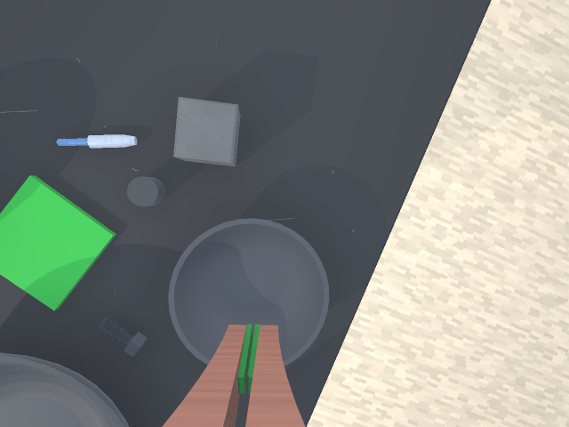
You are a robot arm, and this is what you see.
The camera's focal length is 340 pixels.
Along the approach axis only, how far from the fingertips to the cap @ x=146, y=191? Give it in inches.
2.8 inches
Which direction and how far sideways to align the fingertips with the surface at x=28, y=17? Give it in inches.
5.2 inches to the left
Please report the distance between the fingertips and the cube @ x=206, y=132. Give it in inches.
4.1 inches
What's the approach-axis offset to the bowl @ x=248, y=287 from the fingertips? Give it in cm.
7.8 centimetres
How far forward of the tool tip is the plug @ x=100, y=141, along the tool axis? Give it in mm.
83 millimetres
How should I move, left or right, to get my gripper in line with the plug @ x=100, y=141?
left
